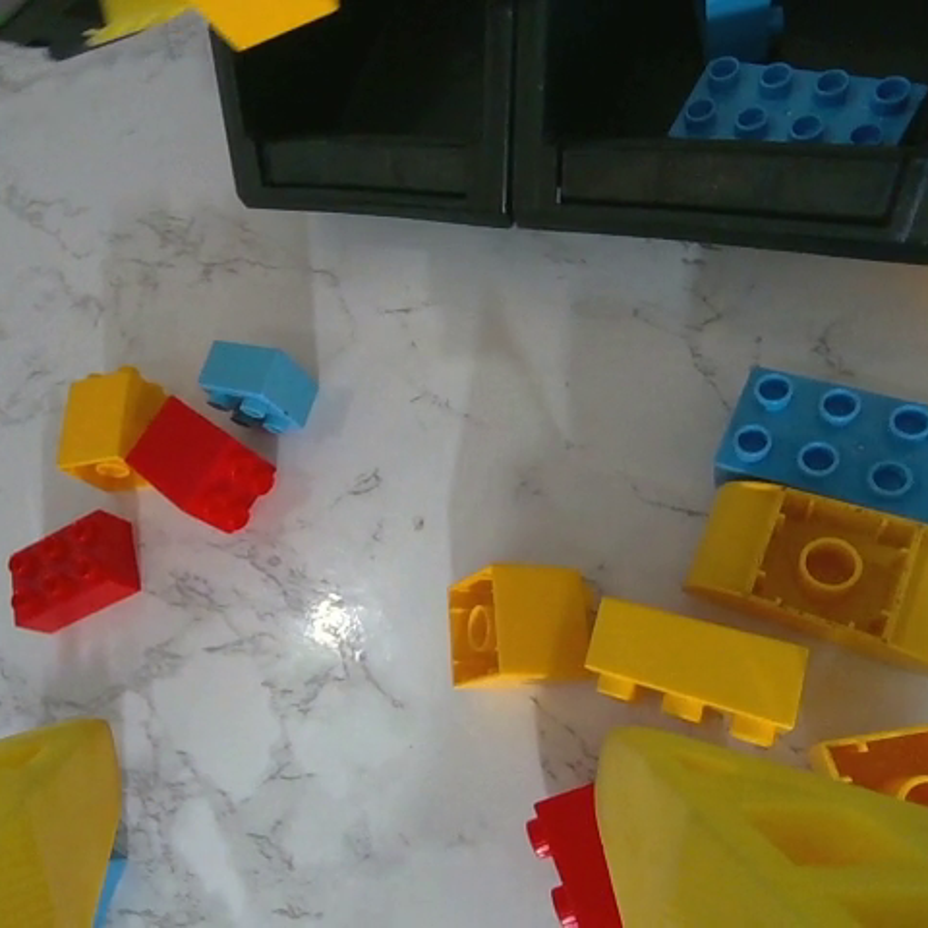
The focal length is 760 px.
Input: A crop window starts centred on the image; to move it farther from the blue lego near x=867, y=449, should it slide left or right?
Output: left
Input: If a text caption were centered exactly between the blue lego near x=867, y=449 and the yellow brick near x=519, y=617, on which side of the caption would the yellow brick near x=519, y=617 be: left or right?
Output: left
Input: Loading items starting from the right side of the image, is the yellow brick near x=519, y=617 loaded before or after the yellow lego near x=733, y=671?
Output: after
